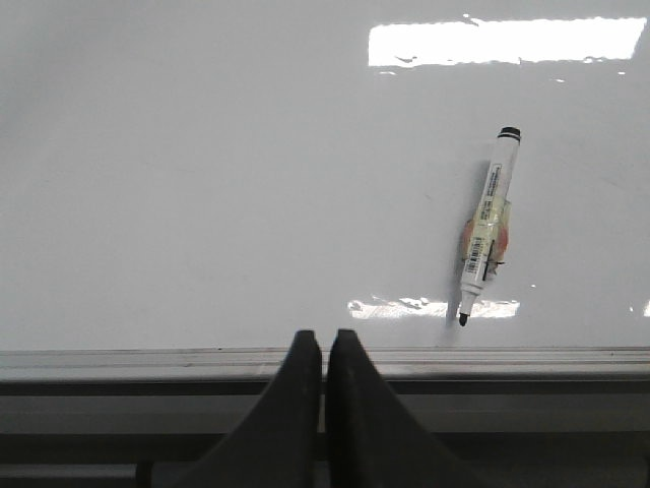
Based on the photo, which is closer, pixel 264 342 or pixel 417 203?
pixel 264 342

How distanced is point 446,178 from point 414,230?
45mm

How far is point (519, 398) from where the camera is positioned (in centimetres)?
32.0

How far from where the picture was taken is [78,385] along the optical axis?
0.308m

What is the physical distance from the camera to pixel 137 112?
375 millimetres

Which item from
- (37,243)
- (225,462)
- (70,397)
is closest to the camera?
(225,462)

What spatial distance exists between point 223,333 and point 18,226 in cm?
16.2

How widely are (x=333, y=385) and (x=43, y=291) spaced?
1.008ft

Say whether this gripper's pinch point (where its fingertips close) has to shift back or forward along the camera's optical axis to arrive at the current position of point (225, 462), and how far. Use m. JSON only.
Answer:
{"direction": "back", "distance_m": 0.050}

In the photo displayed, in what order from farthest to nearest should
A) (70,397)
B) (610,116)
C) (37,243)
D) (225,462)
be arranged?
(610,116) → (37,243) → (70,397) → (225,462)

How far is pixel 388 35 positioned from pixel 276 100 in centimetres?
10.2

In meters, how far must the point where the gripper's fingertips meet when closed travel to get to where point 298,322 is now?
0.220

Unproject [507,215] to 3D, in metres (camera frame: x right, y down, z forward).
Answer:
(0.123, -0.006, 0.341)

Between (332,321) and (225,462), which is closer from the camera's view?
(225,462)

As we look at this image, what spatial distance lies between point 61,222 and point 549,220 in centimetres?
33.9

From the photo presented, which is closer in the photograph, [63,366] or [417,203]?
[63,366]

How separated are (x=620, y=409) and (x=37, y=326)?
1.251 ft

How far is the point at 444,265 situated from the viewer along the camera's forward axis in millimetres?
341

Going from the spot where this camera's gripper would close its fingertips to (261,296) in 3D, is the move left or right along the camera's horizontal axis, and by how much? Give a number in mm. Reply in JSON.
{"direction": "left", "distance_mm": 43}

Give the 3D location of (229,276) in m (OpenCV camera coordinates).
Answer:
(-0.066, 0.036, 0.341)

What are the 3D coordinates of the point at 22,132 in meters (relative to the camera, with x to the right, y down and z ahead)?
(-0.221, -0.066, 0.370)

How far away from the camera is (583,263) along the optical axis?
0.342m

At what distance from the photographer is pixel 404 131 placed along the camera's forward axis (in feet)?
1.212

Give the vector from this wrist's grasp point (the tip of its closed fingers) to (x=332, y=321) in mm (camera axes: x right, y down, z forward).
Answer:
(5, 32, 217)

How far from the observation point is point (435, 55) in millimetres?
386

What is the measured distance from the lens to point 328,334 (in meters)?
0.331

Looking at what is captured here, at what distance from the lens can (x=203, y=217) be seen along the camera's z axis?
353mm
